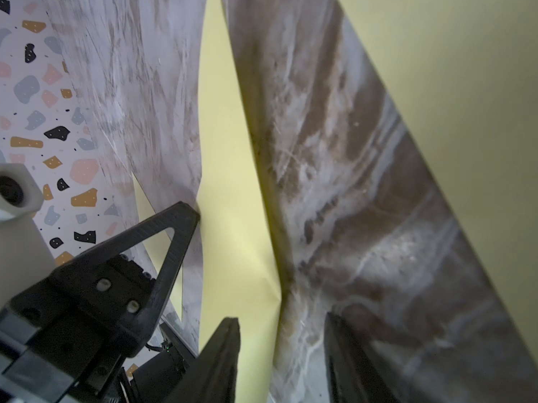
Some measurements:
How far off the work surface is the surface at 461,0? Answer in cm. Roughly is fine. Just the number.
0
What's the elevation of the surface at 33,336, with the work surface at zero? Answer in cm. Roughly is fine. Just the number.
9
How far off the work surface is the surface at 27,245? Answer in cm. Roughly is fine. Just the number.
9
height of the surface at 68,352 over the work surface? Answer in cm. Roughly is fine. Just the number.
8
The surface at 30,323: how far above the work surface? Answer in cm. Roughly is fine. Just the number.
9
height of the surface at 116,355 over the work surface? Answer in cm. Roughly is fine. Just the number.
7
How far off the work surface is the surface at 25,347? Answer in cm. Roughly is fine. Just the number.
10
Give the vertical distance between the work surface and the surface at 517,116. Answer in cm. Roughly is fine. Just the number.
0
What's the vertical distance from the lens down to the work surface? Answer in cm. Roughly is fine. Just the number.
6
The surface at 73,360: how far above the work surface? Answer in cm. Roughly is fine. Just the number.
8
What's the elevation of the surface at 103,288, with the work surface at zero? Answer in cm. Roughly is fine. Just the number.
6
